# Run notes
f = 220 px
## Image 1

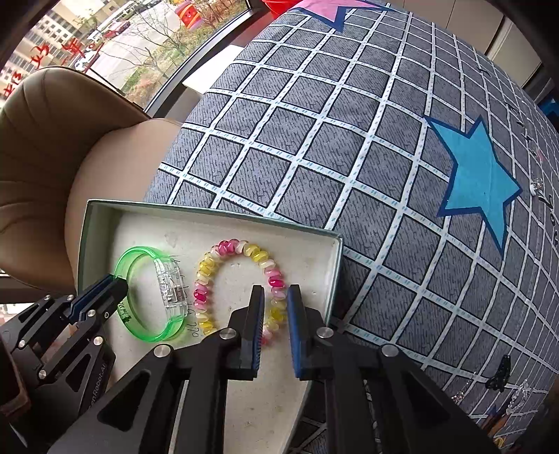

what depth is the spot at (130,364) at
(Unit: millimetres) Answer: 152
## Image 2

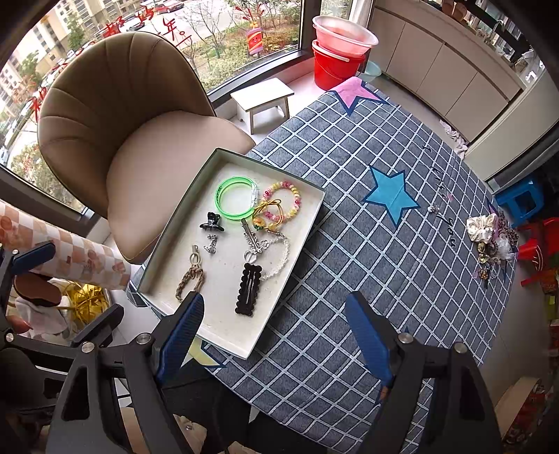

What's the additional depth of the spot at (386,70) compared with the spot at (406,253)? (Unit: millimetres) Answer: 795
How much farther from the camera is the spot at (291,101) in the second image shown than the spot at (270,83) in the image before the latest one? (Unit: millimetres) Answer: 1007
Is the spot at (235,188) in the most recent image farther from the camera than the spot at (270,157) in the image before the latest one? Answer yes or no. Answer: yes
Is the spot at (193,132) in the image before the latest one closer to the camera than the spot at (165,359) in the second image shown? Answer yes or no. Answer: no
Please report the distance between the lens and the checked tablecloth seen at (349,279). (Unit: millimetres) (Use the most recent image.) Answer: 334
